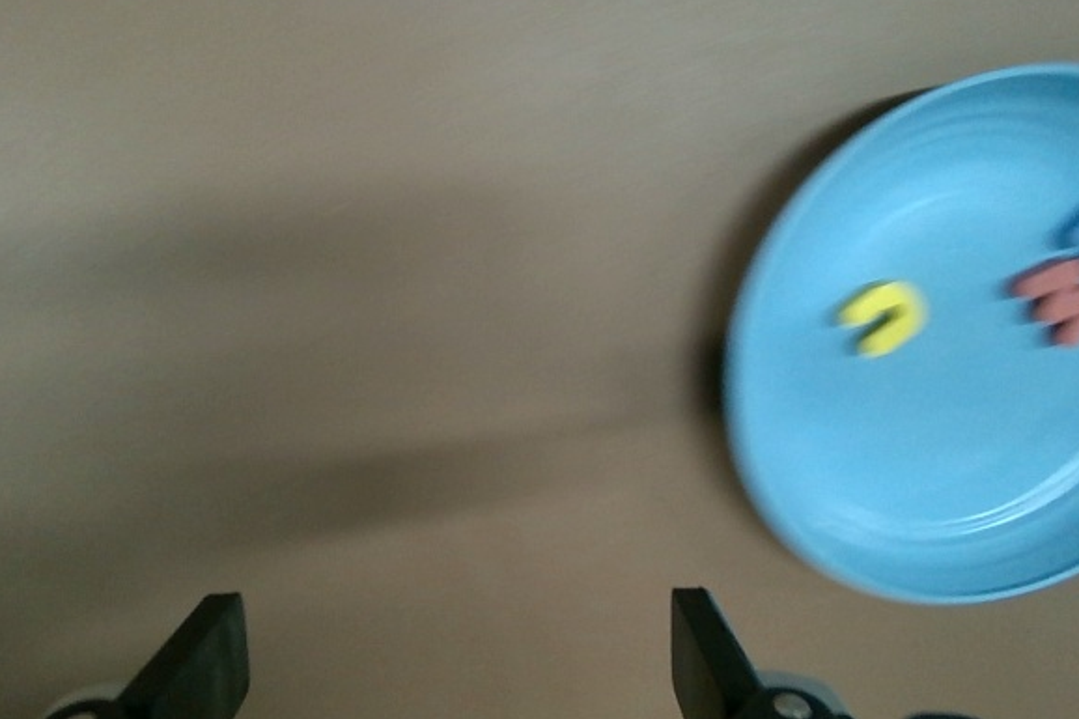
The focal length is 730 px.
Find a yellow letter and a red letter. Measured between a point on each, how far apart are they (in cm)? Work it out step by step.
Yellow letter: pixel (882, 316), depth ≈ 26.5 cm
Red letter: pixel (1059, 296), depth ≈ 26.5 cm
Difference in the image plane ≈ 6.7 cm
Depth difference = 26.5 − 26.5 = 0.0 cm
Straight-line distance = √(difference in the image plane² + depth difference²) = √(6.7² + 0.0²) = 6.7 cm
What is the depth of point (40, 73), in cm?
23.5
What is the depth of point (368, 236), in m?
0.254
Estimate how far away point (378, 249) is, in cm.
25.6
